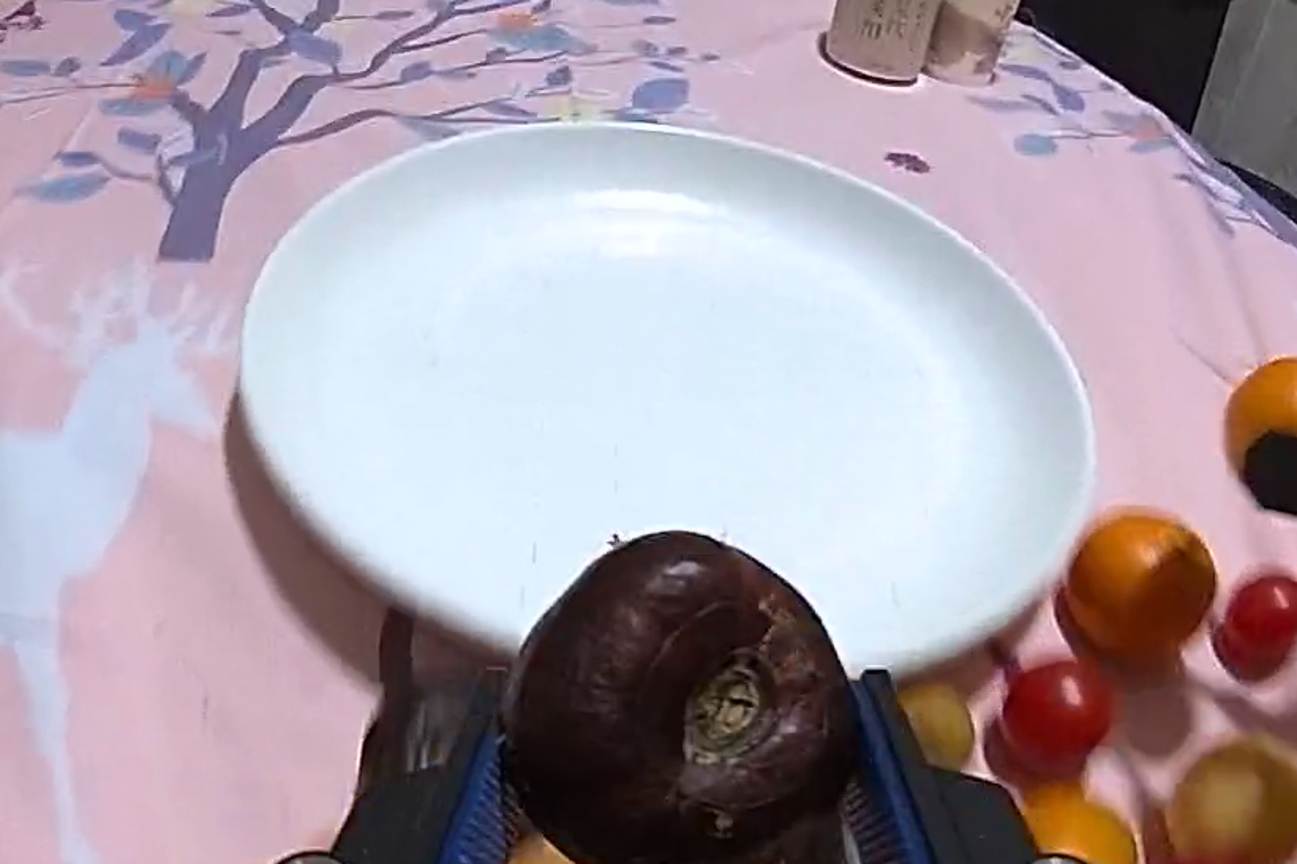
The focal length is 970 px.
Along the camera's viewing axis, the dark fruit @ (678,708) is 10 cm out.
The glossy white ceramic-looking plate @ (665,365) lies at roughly 31 cm from the camera.
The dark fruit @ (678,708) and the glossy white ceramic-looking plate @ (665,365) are 22 cm apart.
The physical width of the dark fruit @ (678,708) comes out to 4 cm.
